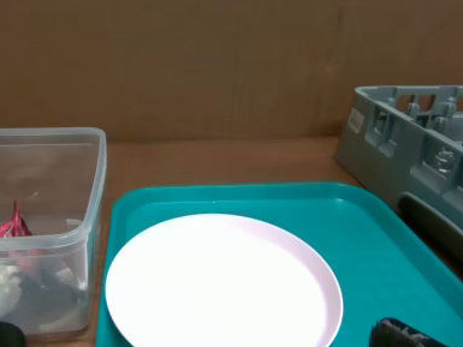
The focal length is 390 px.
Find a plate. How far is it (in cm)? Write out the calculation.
Location: (225, 306)
Edges: (105, 290), (342, 312)
Apparent size = √((342 - 105)² + (312 - 290)²) = 238 px
Actual size ≈ 17.9 cm
Depth = focal length × actual size / apparent size = 390 × 17.9 / 238 = 29.3 cm
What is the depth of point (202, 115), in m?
0.60
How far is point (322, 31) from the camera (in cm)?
55.6
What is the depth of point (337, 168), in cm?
54.6
